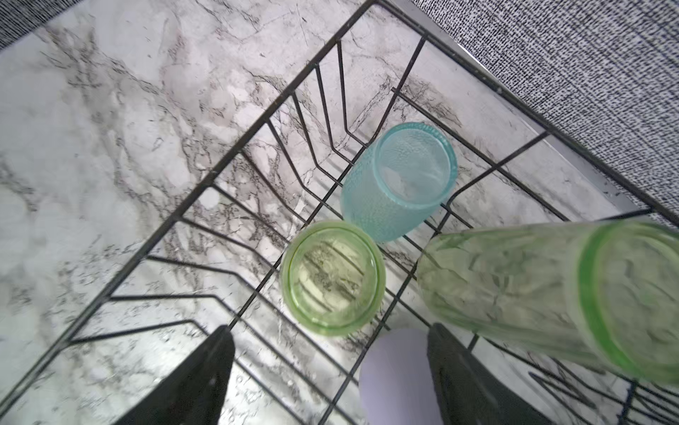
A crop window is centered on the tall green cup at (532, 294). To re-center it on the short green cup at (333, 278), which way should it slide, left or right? Left
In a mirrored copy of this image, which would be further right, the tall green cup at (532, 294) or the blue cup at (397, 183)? The blue cup
